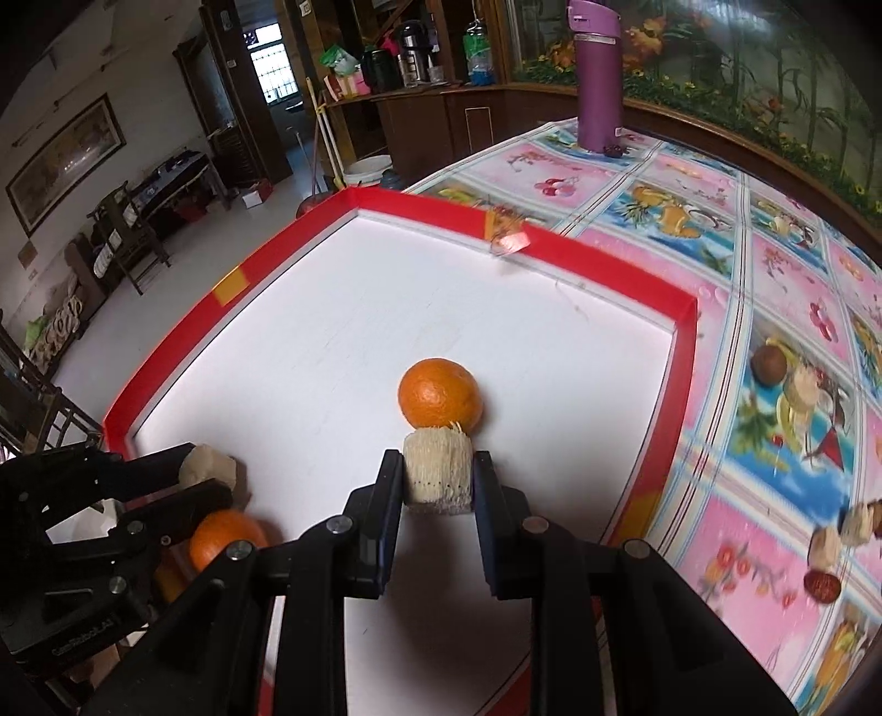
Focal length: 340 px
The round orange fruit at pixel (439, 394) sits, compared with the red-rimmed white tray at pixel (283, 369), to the right in the photo.
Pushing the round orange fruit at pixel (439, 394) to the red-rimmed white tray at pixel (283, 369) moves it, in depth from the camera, farther
